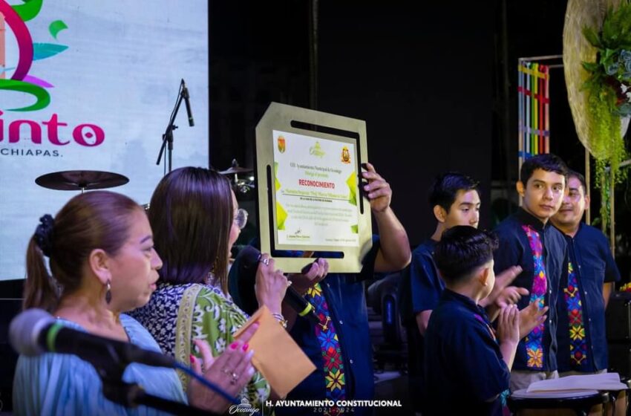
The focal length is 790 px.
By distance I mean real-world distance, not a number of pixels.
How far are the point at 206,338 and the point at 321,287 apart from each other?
0.81 m

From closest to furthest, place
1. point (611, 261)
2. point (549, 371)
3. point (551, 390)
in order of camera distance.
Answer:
point (551, 390), point (549, 371), point (611, 261)

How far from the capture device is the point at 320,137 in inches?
87.7

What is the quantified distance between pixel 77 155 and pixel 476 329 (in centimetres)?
289

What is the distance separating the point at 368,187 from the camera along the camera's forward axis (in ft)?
7.75

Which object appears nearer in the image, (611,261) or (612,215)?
(611,261)

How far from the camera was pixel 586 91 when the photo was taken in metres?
4.44

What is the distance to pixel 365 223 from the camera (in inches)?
92.8

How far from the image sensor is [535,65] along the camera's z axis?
575 cm

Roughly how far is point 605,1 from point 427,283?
7.67 feet

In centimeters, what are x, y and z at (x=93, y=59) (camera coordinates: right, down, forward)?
(-126, -84, 450)

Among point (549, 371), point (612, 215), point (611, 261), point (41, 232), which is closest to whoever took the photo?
point (41, 232)

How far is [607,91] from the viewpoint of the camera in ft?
14.6

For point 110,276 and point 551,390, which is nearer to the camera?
point 110,276

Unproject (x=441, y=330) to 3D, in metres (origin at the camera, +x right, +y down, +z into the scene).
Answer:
(0.38, 0.37, 2.37)

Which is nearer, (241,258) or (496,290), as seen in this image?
(241,258)

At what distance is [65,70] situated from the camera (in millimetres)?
4418

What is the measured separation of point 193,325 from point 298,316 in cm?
72

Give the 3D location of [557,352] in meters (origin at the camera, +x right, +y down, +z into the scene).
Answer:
(1.13, 0.67, 3.68)

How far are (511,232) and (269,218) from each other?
1.71 metres

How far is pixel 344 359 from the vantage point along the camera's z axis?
2365 mm

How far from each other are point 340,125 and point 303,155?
0.63 feet

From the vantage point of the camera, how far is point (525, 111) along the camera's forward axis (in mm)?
5742
